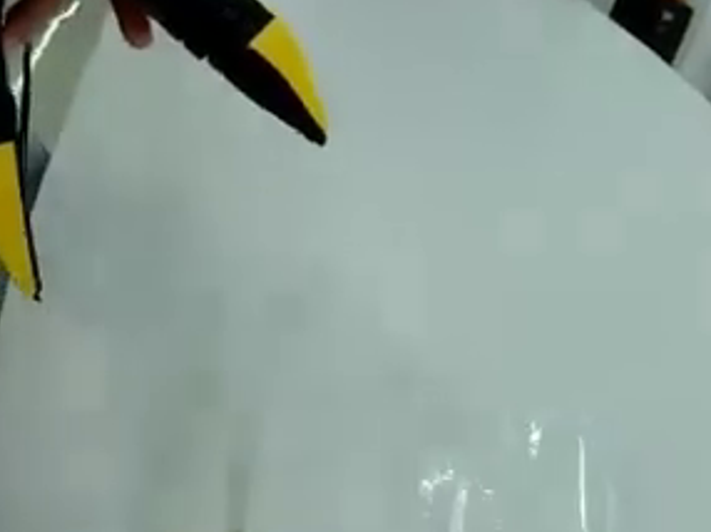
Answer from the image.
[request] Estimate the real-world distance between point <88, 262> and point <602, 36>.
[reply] 117.1cm
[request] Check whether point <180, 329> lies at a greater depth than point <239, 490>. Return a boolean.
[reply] true
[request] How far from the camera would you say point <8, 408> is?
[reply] 18.4cm
